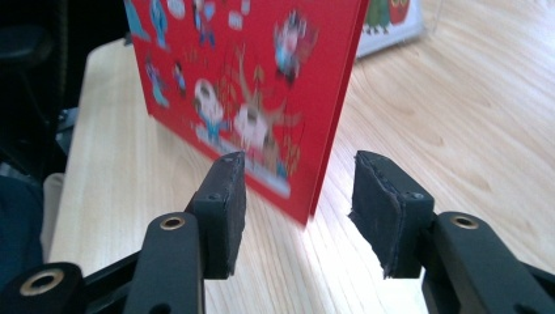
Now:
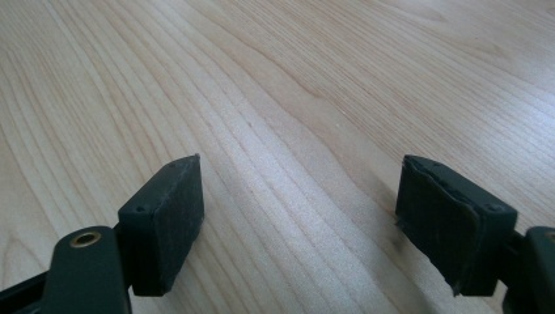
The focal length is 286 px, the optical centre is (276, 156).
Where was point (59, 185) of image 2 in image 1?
hidden
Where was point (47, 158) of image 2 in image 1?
hidden
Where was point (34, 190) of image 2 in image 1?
hidden
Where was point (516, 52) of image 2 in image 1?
[545, 232]
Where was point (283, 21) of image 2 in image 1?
hidden
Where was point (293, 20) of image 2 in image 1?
hidden
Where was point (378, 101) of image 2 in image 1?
hidden
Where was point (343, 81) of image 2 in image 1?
hidden
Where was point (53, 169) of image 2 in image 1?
hidden
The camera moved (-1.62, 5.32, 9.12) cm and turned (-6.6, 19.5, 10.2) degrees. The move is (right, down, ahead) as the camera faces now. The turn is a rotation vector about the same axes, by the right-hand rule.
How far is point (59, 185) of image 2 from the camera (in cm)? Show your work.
Match in image 1: hidden, so can't triangulate
Estimated depth ≈ 11.0 cm
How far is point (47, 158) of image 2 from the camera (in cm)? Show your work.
Match in image 1: hidden, so can't triangulate
Estimated depth ≈ 11.5 cm
